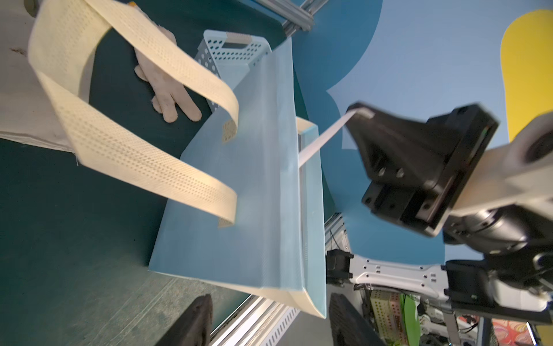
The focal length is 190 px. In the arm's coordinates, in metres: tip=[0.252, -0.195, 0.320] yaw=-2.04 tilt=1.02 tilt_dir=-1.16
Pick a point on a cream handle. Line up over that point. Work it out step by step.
Cream handle: at (134, 156)
Spot straight below the gripper: (133, 260)
Offset right in the picture: about -0.057 m
Offset up in the picture: about 0.069 m
Picture right, in the arm's axes = (cos(yaw), sin(yaw)) = (cos(-2.04), sin(-2.04)) = (-0.452, -0.892)
Picture up, in the arm's axes = (-sin(yaw), cos(yaw)) = (0.892, -0.452)
Move = offset right * picture right + offset up * picture up = -0.057 * (-0.452, -0.892) + 0.069 * (0.892, -0.452) = (0.087, 0.020) m
New position = tip + move = (0.252, -0.195) + (0.087, 0.020) = (0.339, -0.175) m
Length of the move = sqrt(0.087^2 + 0.020^2) = 0.089 m
Already lined up (within 0.02 m)? 0.089 >= 0.02, so no
